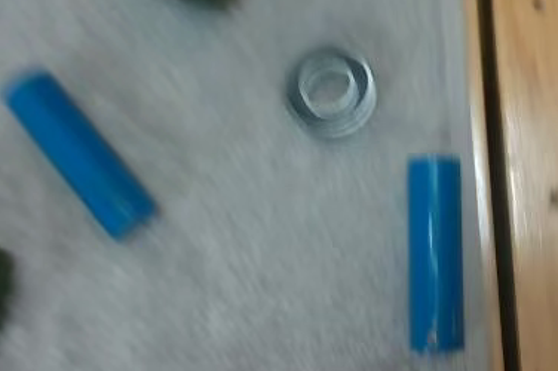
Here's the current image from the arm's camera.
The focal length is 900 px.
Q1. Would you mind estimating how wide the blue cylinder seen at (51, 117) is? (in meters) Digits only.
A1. 0.017

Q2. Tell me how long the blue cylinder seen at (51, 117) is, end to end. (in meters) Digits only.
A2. 0.062

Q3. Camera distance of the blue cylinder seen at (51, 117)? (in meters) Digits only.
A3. 0.290

